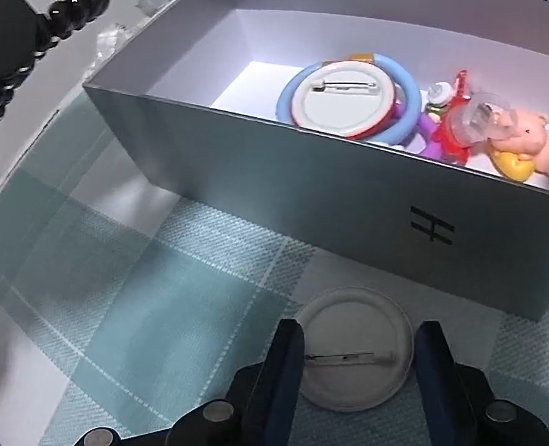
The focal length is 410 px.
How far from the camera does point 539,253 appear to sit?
85 millimetres

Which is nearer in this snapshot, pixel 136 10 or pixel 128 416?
pixel 128 416

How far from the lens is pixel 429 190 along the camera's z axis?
0.292ft

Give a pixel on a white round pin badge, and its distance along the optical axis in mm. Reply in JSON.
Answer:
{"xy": [351, 363], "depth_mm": 121}

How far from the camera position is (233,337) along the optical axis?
0.142 metres

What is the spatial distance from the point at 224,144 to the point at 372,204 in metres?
0.048

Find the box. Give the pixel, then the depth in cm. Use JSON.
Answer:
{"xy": [325, 190], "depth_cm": 11.4}

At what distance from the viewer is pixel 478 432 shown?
2.64 inches

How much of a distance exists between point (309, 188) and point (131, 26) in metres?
1.175

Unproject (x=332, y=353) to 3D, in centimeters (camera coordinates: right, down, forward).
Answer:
(1.7, 4.2, 12.5)

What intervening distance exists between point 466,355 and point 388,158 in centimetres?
7.1

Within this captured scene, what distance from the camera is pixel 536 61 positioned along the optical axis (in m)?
0.131

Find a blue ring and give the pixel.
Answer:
(398, 77)

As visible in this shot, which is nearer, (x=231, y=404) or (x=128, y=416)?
(x=231, y=404)

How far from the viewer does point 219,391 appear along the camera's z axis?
0.432ft

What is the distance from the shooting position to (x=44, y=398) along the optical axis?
149 millimetres

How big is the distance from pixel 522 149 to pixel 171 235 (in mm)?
146

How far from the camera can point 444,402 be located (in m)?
0.076

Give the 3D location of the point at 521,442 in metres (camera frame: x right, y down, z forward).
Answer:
(0.045, 0.043, 0.059)

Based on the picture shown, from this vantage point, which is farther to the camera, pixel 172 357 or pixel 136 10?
pixel 136 10
